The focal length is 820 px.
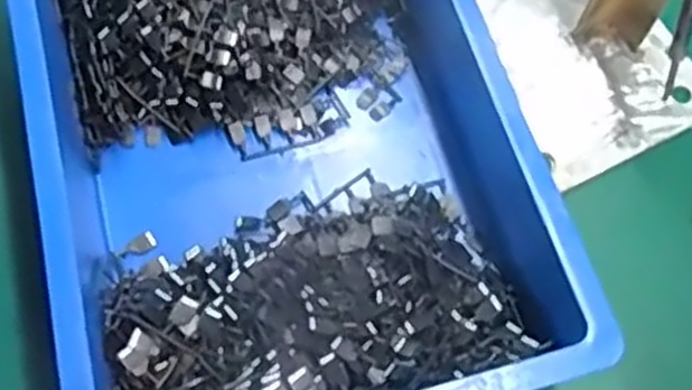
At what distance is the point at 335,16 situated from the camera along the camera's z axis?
65.9 centimetres

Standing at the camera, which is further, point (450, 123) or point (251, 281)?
point (450, 123)

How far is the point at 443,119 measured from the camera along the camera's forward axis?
0.654m

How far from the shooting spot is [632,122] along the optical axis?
0.661m

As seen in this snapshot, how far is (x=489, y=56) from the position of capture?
1.845 ft

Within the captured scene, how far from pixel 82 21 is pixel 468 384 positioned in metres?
0.395

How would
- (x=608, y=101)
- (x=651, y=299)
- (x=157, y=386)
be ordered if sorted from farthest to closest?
1. (x=608, y=101)
2. (x=651, y=299)
3. (x=157, y=386)

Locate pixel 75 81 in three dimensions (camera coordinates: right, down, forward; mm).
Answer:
(-207, -88, 630)

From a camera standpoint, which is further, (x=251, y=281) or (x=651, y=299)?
(x=651, y=299)

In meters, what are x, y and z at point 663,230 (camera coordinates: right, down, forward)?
(0.246, 0.027, 0.627)

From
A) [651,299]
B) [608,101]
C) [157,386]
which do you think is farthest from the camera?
[608,101]

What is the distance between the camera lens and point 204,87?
24.34 inches

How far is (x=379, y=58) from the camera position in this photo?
671mm

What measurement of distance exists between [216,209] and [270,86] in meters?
0.104

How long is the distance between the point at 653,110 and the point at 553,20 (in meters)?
0.114

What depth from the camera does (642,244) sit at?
24.53 inches

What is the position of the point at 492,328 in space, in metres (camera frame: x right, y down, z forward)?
(0.095, 0.086, 0.533)

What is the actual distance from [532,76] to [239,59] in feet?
0.800

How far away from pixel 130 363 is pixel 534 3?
1.471 feet

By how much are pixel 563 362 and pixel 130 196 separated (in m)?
0.339

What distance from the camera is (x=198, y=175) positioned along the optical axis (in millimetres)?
633

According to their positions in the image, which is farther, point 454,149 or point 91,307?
point 454,149

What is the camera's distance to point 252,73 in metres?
0.620
